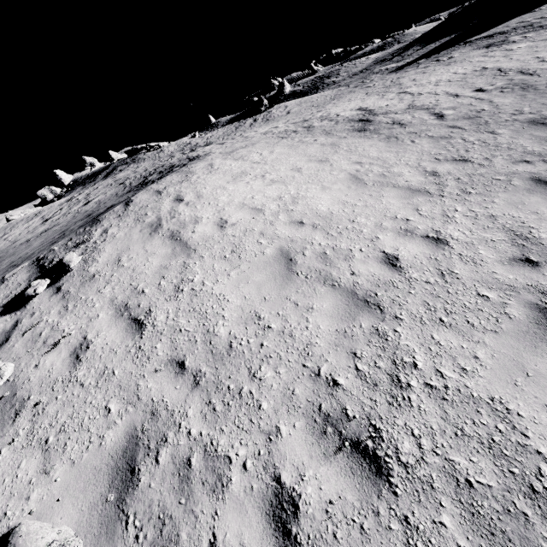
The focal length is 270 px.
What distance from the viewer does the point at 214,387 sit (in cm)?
393

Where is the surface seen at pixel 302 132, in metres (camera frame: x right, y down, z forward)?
(1.67, -8.00, 15.48)

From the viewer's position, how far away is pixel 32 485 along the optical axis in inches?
136

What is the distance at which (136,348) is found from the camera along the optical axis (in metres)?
4.70

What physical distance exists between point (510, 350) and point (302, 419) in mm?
2811

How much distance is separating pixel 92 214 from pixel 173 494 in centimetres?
1315

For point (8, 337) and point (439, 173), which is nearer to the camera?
point (8, 337)

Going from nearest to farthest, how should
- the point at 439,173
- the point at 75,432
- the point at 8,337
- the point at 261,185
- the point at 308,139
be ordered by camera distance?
the point at 75,432, the point at 8,337, the point at 439,173, the point at 261,185, the point at 308,139

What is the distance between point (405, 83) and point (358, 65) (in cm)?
4326

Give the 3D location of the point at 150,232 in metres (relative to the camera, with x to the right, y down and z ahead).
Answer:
(-3.36, -1.11, 7.50)

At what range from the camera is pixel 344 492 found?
2.84 metres

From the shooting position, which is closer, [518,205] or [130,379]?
[130,379]

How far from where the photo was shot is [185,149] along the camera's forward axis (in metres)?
29.5

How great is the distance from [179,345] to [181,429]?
1.33 metres

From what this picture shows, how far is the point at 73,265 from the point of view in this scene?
645cm

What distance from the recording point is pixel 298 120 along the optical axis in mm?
21453

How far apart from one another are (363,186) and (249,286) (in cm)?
463

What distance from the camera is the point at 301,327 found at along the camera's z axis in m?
4.38

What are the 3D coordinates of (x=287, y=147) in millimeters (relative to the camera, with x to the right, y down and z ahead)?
(645, -5762, 12500)

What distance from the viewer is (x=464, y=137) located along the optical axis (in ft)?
29.3

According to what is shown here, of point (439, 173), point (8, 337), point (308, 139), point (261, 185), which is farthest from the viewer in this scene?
point (308, 139)

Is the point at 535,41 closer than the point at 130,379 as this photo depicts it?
No

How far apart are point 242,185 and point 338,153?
4.00 meters
